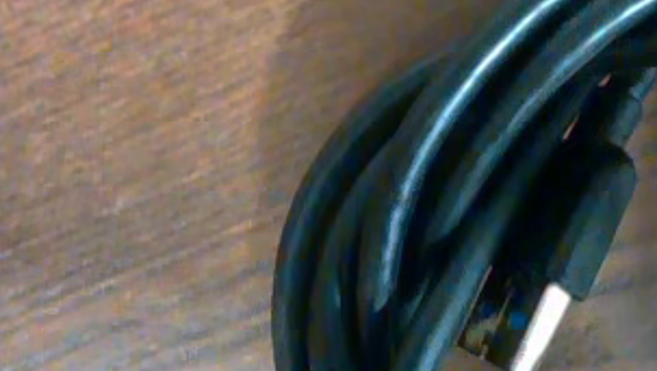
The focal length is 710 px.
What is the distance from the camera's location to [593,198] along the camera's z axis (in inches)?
3.61

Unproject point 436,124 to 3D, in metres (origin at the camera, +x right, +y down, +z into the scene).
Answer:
(0.014, -0.008, 0.091)

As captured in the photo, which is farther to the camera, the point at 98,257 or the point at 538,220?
the point at 98,257

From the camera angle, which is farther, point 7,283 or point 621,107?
point 7,283

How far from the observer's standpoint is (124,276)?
0.120m

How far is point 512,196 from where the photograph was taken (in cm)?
9.2

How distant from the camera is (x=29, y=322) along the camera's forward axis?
12.3cm

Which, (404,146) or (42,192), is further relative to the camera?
(42,192)

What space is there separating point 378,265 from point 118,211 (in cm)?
4.9

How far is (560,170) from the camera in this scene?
9.5cm

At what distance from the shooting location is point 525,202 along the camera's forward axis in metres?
0.095

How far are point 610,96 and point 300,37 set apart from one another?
0.159 ft

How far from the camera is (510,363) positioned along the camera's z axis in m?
0.095

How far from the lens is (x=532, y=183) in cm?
9.4

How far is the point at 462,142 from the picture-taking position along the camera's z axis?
0.302ft

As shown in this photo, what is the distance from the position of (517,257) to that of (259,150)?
1.74 inches

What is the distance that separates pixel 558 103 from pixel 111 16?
73 millimetres

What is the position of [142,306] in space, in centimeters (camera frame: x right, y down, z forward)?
(-3.0, 2.0, 11.9)

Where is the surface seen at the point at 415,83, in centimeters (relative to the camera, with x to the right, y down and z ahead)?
(1.3, -1.5, 10.3)

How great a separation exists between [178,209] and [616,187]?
6.8cm

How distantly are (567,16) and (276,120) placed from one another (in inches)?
1.89
